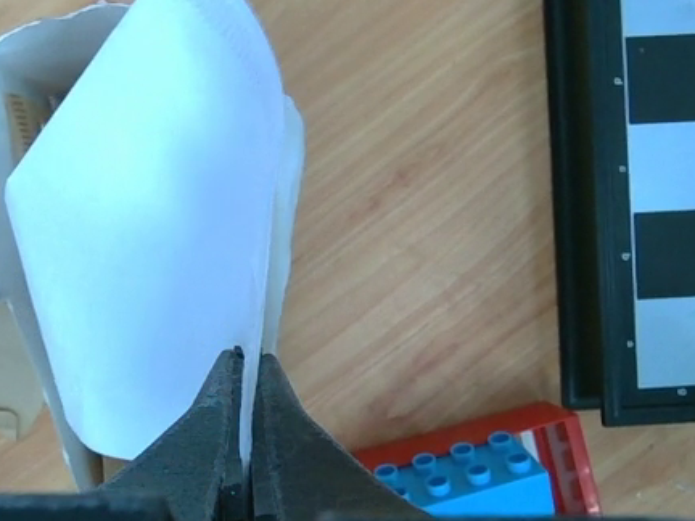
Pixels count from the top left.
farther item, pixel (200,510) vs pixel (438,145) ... Pixel (438,145)
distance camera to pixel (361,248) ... 320 mm
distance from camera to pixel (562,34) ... 325 mm
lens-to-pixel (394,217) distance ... 323 mm
